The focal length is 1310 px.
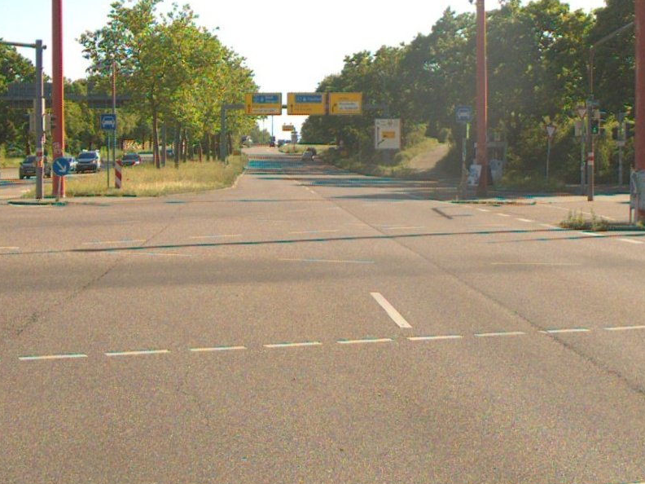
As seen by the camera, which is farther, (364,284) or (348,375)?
(364,284)

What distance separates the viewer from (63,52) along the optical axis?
1857 inches

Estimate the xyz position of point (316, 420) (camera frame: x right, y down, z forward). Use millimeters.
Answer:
(-43, 1044, 8169)

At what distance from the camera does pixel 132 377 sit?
9.58m

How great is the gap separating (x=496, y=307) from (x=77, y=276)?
5.73 meters

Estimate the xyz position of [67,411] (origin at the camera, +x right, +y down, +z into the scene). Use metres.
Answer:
(-1.59, 1.00, 8.20)

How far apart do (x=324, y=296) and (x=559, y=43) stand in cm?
5972

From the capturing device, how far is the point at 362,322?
12658 mm

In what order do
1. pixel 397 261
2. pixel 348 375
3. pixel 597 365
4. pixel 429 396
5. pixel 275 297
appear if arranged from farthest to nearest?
1. pixel 397 261
2. pixel 275 297
3. pixel 597 365
4. pixel 348 375
5. pixel 429 396

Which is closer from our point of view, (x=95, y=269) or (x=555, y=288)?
(x=555, y=288)

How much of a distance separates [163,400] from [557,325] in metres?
5.14

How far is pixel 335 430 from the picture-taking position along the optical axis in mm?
7820

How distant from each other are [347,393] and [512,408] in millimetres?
1124

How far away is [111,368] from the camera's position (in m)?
10.00

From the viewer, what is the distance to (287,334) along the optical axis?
39.1 feet

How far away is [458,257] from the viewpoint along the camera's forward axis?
817 inches

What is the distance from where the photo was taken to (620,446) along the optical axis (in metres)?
7.41

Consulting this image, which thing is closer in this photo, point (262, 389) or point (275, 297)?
point (262, 389)

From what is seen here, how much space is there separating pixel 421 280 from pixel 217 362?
6.98 meters

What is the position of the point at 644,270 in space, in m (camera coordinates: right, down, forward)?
(4.55, 0.37, 18.92)

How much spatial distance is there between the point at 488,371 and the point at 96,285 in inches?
279

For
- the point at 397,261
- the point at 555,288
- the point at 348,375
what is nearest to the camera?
the point at 348,375

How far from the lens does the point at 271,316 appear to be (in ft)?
43.0
